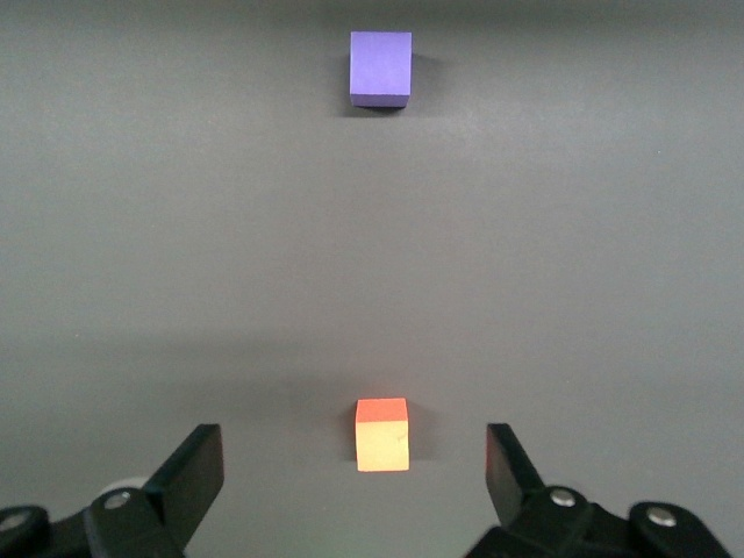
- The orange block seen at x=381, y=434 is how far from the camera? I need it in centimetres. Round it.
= 52
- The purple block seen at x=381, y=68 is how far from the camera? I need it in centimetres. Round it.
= 45
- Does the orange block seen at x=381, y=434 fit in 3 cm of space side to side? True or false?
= false
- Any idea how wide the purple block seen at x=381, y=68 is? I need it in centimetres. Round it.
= 6
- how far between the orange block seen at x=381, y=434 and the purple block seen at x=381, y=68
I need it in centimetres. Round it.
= 40
